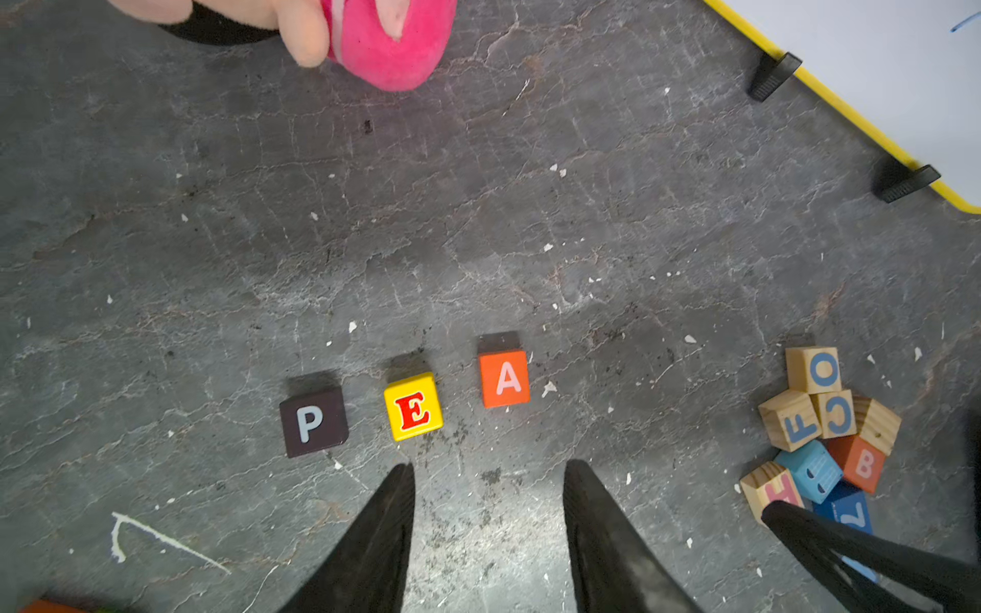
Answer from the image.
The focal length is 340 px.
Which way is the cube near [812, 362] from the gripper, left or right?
That's right.

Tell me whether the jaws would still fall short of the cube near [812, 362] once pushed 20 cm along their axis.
no

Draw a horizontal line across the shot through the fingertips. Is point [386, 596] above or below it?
Point [386, 596] appears below the fingertips in the shot.

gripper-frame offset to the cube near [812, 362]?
The gripper should go 23.4 cm to the right, 6.7 cm down and 13.7 cm forward.

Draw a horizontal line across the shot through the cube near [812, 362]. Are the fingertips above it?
No.

